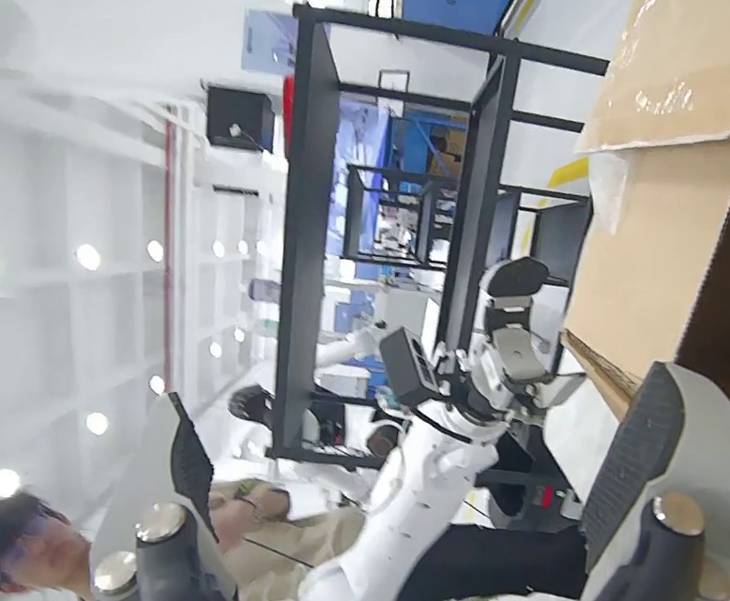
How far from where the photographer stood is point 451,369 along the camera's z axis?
467 millimetres

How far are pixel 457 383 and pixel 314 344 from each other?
594 mm

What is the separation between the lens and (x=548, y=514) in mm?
1423

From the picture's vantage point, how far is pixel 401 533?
0.528 m

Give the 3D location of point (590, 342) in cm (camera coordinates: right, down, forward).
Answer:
(13.7, 2.9, 26.8)

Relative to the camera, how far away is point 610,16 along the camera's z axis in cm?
199.3

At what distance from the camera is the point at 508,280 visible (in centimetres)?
39.5

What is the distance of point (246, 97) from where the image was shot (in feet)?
12.756

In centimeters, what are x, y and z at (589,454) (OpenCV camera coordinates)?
(28.8, 20.8, 55.0)

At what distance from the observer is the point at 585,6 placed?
230.7cm

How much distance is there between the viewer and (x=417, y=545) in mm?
530

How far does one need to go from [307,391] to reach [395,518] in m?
0.488

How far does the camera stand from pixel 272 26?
12.194 feet

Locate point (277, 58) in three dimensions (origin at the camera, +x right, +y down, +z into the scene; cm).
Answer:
(-69.5, -182.3, 376.7)
